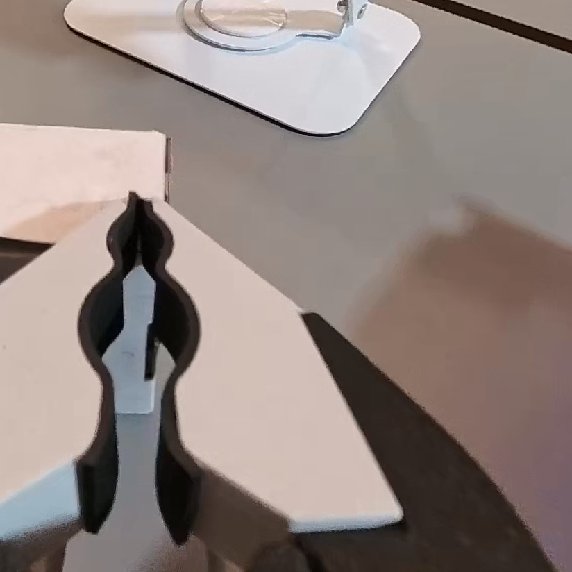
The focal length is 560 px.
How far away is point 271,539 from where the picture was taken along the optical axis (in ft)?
0.23

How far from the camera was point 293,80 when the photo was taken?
1.225ft

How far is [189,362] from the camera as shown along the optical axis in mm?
85

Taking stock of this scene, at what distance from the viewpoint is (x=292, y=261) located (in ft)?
0.95

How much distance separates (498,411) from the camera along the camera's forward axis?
27.0 centimetres
